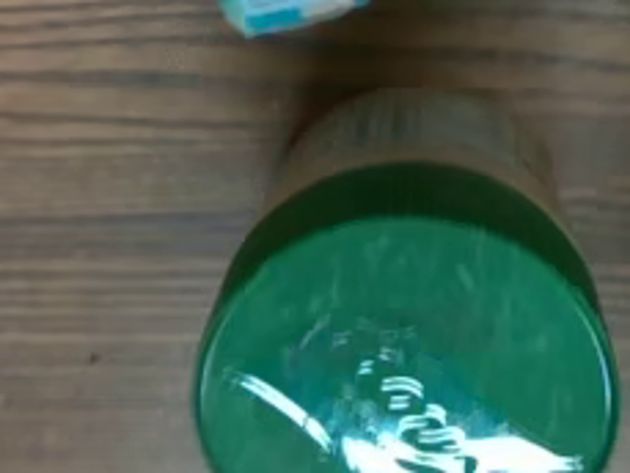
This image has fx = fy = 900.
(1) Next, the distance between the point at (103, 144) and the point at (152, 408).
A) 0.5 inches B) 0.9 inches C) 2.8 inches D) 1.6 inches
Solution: C
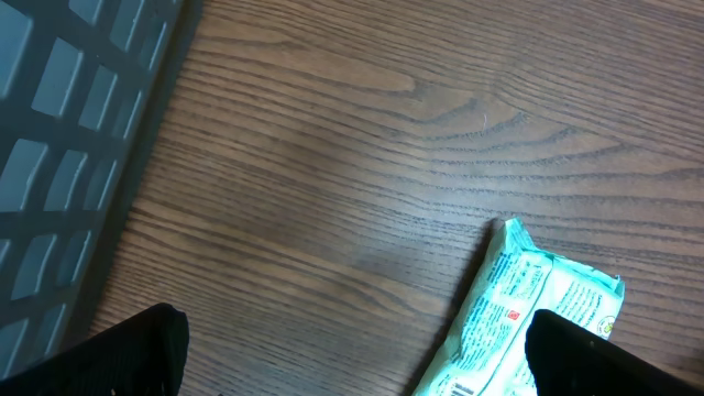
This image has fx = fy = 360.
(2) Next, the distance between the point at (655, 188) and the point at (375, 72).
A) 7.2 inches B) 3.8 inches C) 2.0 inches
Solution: A
